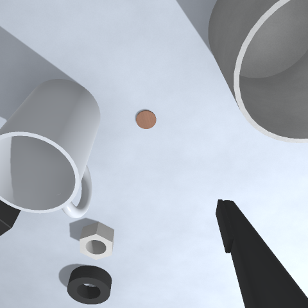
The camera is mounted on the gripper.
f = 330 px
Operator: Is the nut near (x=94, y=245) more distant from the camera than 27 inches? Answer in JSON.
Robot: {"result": false}
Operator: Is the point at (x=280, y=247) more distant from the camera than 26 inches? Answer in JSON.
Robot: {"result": false}
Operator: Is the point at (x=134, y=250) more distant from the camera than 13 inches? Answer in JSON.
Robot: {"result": true}
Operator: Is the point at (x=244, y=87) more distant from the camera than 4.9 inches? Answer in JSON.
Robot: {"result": true}
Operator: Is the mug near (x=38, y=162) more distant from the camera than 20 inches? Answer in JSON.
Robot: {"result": false}
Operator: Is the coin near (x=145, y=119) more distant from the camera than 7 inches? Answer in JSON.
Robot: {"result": true}
